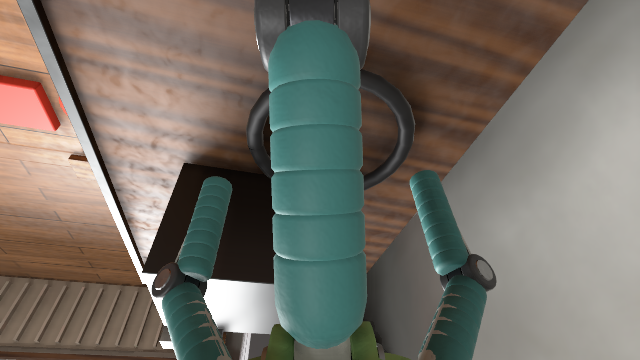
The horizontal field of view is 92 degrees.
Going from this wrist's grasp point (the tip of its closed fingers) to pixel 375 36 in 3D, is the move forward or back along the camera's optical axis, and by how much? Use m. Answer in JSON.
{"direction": "forward", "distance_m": 0.301}

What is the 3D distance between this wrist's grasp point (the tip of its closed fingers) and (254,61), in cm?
37.4

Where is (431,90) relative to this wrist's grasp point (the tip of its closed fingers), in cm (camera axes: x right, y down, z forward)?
(17.9, -12.4, 36.7)

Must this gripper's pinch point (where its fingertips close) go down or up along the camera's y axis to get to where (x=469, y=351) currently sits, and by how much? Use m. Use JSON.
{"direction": "down", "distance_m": 0.070}

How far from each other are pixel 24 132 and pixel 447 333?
2.267m

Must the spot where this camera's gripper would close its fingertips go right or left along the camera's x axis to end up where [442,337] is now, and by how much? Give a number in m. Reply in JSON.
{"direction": "right", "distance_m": 0.037}

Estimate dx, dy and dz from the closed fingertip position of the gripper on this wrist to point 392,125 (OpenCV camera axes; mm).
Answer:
(129, -77, 420)

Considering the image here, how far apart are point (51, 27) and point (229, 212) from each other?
0.360 meters

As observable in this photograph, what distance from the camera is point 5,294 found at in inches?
111.49

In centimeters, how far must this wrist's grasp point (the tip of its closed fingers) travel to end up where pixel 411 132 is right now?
41.1

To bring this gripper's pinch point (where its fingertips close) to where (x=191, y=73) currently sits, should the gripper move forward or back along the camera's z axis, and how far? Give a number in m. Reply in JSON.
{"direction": "forward", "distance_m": 0.340}

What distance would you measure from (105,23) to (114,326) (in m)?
3.324

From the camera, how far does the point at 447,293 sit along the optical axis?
0.111m

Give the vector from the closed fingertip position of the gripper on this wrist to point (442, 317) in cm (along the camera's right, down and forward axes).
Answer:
(4.0, 6.3, -3.1)

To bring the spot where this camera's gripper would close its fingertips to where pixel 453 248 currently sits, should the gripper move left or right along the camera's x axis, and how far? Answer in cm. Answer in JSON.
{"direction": "right", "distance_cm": 5.2}

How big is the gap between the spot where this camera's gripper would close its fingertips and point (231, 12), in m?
0.359

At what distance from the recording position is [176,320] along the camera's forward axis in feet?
0.335

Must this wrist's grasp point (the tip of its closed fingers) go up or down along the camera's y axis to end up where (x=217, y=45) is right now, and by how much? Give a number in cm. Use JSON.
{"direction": "up", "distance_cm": 17.1}

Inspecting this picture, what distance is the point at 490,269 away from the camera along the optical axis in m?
0.118

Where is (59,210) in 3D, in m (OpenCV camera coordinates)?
(-1.828, 0.214, 2.187)
